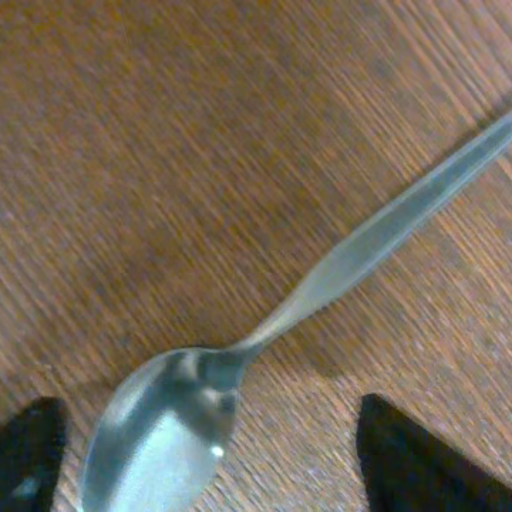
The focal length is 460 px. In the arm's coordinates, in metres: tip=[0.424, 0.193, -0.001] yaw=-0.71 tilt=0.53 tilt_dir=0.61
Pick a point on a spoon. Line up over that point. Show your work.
Spoon: pixel (165, 425)
Going straight down, the gripper lands at: (203, 411)
Error right in the picture ~ -0.008 m
Error up in the picture ~ -0.003 m
Picture right, in the arm's axes = (cos(yaw), sin(yaw)) = (cos(-0.71), sin(-0.71)) = (0.758, -0.652)
Picture up, in the arm's axes = (-sin(yaw), cos(yaw)) = (0.652, 0.758)
Move = error right * picture right + error up * picture up = -0.008 * (0.758, -0.652) + (-0.003) * (0.652, 0.758) = (-0.008, 0.003) m
New position = tip + move = (0.424, 0.193) + (-0.008, 0.003) = (0.416, 0.196) m
Length of the move = sqrt((-0.008)**2 + 0.003**2) = 0.009 m
Lined up before the move (within 0.02 m)? 0.009 < 0.02, so yes
